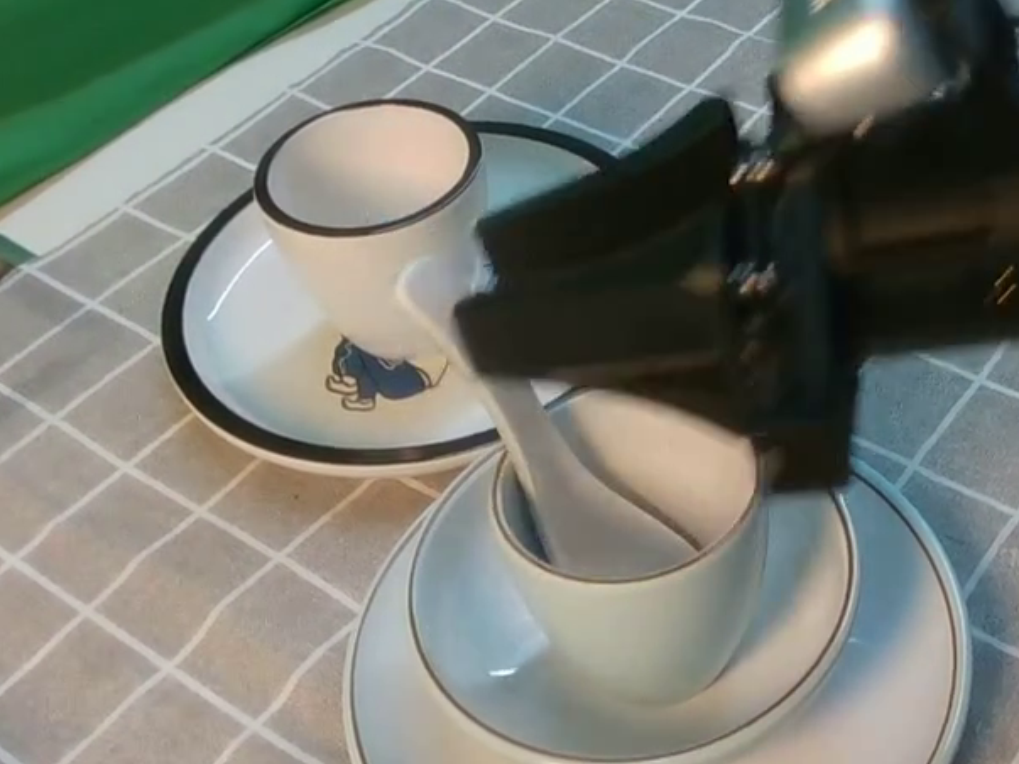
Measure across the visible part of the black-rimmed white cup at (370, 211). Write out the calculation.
True size ~ 9.0 cm
Edge pixels: (370, 102), (370, 354)
Size in the image = 354 - 102 = 252 px
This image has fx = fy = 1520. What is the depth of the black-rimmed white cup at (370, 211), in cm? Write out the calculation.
Depth = focal length * true size / size in the image = 1520 * 9.0 / 252 = 54.3 cm
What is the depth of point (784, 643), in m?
0.425
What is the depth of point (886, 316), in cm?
33.9
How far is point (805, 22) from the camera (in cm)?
29.5
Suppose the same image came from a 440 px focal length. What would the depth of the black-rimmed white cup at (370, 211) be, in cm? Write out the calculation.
Depth = focal length * true size / size in the image = 440 * 9.0 / 252 = 15.7 cm
